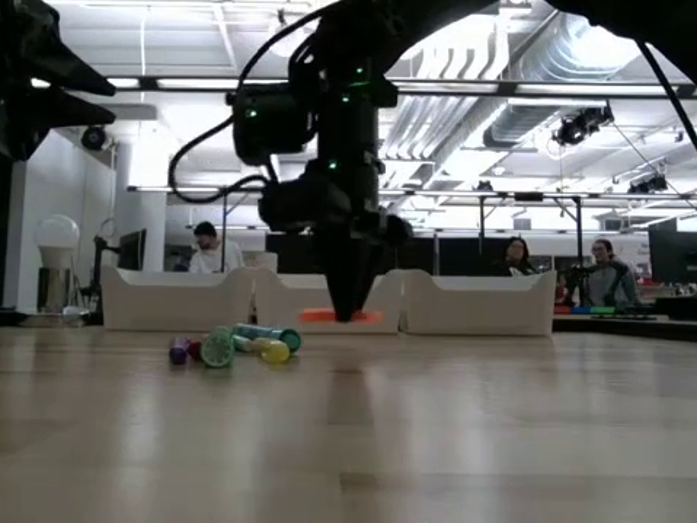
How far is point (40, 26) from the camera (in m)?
0.39
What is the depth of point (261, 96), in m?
0.43
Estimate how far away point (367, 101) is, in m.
0.42
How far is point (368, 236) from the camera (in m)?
0.44
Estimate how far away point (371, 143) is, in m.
0.42
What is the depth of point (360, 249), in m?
0.40
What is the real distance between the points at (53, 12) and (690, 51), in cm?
57.1
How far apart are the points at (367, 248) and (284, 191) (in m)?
0.09
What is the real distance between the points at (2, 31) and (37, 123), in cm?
7.7
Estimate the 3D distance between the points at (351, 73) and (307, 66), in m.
0.05
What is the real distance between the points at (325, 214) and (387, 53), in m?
0.20
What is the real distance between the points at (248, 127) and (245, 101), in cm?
2.5
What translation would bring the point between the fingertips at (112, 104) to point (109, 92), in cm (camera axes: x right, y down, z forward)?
0.4, -0.5, -1.7
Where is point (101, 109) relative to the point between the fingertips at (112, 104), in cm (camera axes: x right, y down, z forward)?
-1.5, 0.2, 1.0
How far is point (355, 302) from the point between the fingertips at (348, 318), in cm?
1.9
